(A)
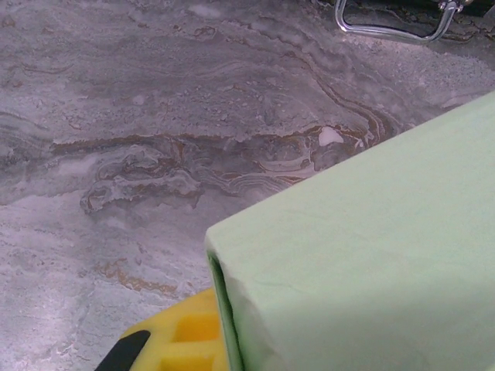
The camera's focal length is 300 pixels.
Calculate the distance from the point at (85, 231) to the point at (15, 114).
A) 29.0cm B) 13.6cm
B
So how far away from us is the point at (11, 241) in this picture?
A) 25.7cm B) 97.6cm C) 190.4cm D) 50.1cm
A
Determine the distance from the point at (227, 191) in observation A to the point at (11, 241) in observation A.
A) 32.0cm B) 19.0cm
B
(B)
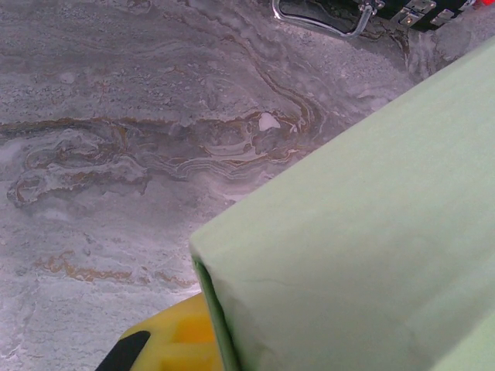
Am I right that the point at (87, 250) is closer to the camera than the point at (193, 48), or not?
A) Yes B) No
A
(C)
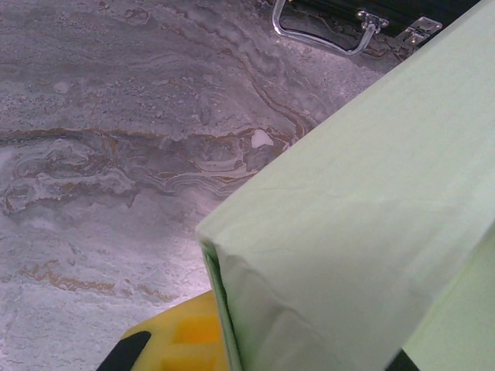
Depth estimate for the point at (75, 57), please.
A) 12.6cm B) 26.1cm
B
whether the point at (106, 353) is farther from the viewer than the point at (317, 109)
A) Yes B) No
B
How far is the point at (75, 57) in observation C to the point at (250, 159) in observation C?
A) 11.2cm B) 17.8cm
B
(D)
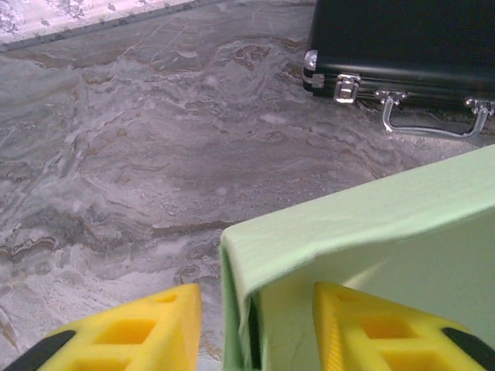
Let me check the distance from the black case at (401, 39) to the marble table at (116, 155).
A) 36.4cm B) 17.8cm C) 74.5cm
A
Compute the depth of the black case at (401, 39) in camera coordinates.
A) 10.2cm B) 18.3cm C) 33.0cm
C
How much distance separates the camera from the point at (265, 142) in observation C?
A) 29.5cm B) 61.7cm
A
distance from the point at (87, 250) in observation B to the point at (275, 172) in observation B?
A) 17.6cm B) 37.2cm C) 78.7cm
A
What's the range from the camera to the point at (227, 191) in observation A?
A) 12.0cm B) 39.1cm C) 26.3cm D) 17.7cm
C
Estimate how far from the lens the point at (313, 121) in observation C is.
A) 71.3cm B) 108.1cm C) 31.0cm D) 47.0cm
C
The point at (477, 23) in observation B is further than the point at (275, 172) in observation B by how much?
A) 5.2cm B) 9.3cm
B
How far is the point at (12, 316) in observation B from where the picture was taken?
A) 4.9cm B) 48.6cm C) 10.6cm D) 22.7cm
D
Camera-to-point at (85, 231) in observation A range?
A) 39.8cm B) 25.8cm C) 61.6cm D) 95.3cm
B
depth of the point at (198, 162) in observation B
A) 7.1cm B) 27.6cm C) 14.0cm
B
